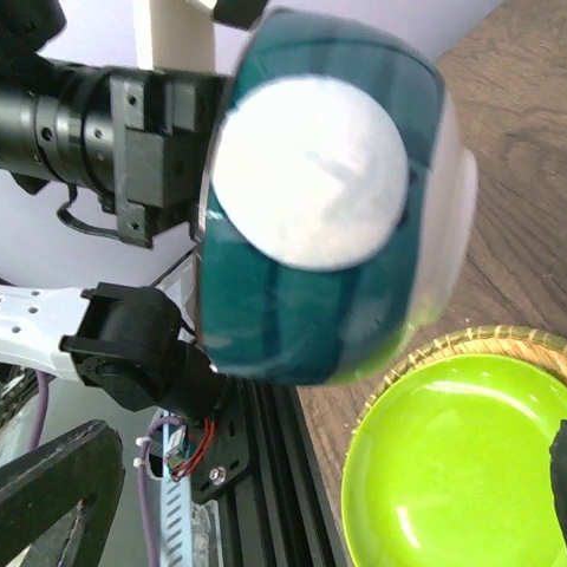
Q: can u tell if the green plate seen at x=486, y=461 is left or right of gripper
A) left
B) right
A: B) right
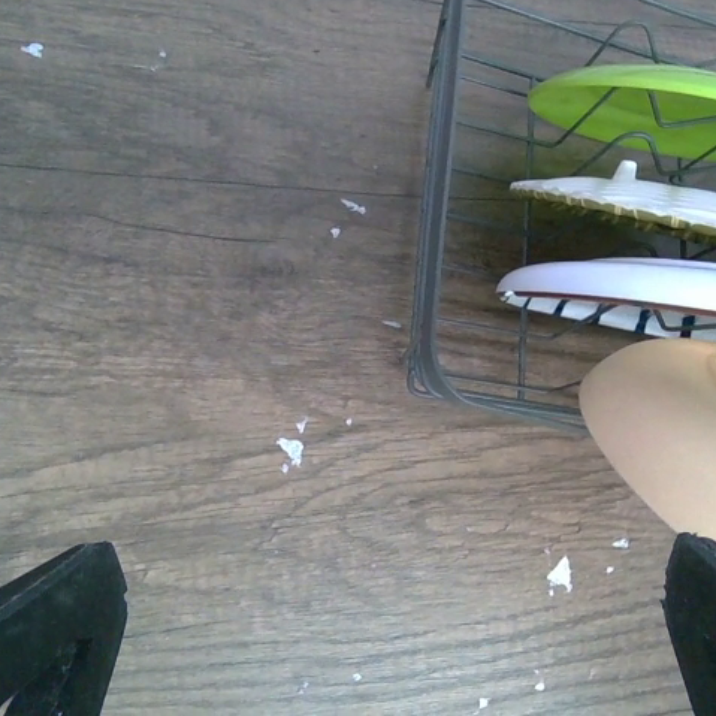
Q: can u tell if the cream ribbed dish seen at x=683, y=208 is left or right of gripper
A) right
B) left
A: A) right
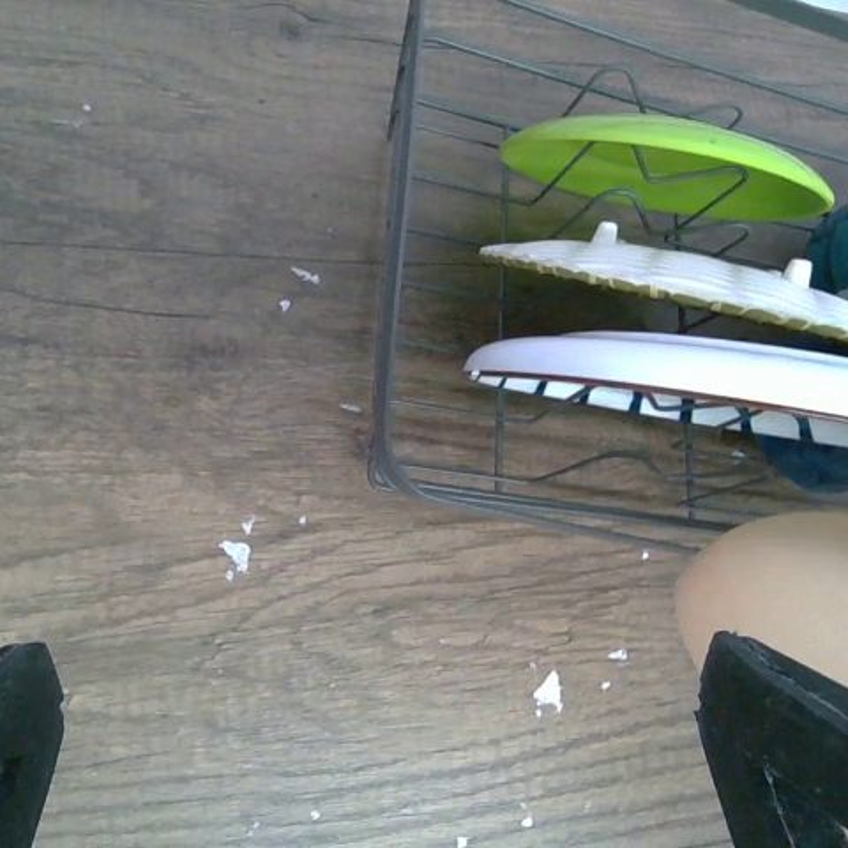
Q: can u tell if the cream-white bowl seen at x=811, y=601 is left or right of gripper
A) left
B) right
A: B) right
